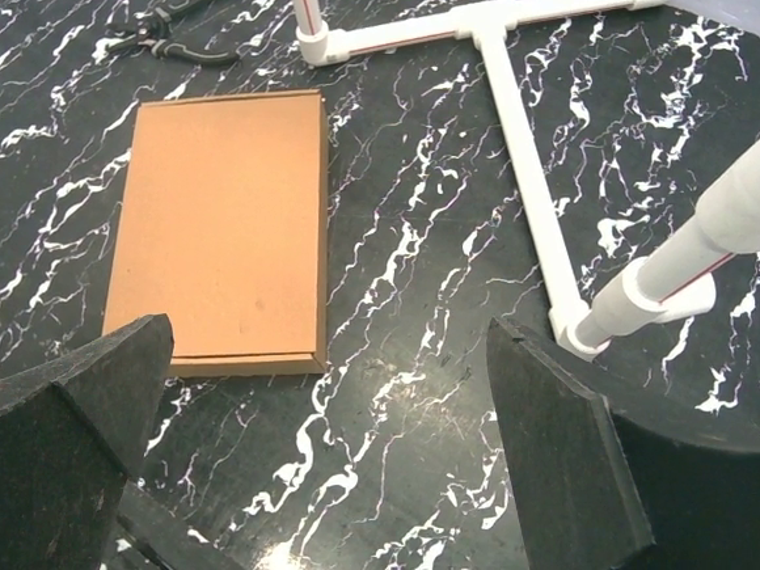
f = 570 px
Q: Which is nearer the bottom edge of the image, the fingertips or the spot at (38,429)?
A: The spot at (38,429) is closer to the bottom edge than the fingertips.
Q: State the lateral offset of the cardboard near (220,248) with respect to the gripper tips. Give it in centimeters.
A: About 10.5cm left.
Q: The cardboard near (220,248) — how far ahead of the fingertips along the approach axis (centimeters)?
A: The cardboard near (220,248): 24.4cm.
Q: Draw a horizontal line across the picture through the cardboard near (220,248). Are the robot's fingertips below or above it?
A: The robot's fingertips appear below the cardboard near (220,248) in the picture.
